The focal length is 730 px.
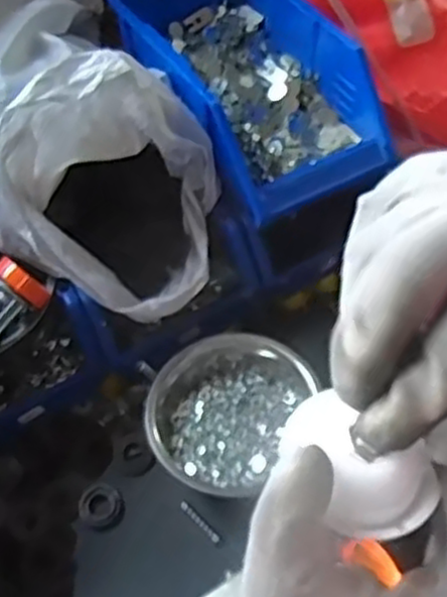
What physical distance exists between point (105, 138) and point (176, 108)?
85mm

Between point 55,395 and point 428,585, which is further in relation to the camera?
point 55,395

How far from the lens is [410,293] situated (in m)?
0.199

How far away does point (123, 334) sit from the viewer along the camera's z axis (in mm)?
814

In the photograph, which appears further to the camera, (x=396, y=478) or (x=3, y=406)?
(x=3, y=406)

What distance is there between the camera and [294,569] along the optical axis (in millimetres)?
202

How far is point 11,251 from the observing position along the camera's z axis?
754 mm

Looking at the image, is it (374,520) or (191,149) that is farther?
(191,149)

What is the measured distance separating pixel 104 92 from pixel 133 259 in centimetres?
19.0

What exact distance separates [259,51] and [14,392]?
517 millimetres

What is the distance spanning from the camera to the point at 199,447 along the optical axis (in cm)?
79.9

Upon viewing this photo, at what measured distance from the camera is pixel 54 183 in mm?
721

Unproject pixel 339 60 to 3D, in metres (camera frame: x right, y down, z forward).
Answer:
(0.138, -0.282, 0.848)

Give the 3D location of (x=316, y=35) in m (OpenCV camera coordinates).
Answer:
(0.112, -0.316, 0.860)

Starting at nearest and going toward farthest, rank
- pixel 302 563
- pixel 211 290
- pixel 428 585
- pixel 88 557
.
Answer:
pixel 302 563, pixel 428 585, pixel 88 557, pixel 211 290

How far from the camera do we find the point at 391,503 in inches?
8.64

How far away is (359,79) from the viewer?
0.837 m

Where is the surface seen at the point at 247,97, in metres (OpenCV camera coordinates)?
(0.029, -0.249, 0.887)

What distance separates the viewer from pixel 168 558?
31.45 inches

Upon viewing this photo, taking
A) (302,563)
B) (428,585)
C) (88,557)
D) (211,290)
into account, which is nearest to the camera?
(302,563)

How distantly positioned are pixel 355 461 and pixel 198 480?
567mm

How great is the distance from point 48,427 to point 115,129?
33.7 cm

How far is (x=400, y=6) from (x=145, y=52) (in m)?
0.360
